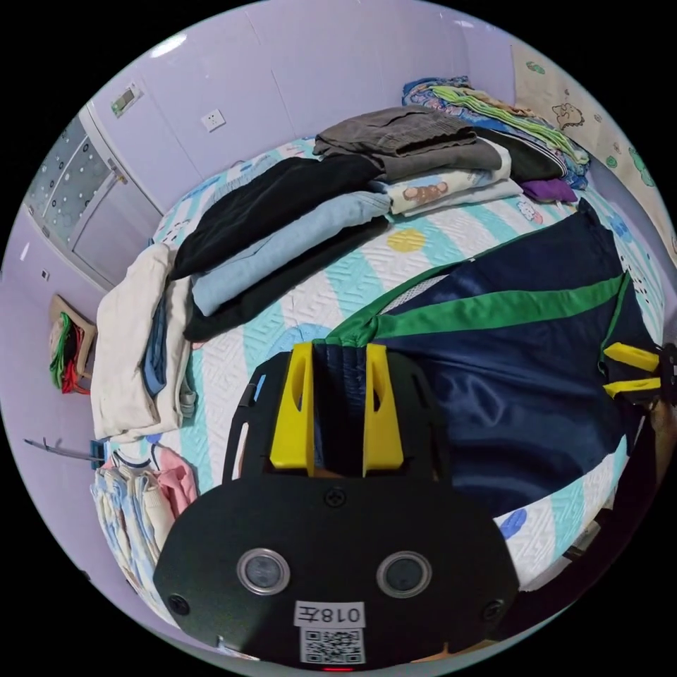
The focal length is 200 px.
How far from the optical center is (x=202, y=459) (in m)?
0.22

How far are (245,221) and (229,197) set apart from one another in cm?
19.6

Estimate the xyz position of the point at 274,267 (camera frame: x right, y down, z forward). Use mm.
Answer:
(-102, -118, 286)

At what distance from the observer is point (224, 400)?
0.835ft

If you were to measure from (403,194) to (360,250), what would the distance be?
0.426 feet

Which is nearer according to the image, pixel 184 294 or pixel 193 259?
pixel 193 259

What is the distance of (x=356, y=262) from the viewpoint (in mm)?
308

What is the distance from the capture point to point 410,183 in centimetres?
26.8

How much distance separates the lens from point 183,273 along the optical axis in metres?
0.25

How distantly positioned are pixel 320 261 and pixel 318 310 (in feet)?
0.28

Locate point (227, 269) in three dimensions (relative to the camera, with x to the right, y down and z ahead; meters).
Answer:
(-0.179, -0.118, 0.272)

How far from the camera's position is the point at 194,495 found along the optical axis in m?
0.18

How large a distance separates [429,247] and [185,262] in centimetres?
40.8

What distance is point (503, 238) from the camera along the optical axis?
0.903ft

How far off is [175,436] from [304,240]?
15.08 inches

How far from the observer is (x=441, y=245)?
0.953 ft

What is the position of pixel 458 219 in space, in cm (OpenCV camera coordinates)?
(23.5, -24.7, 30.9)

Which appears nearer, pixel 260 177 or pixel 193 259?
pixel 193 259

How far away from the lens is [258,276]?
0.28m

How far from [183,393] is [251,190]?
0.40 metres
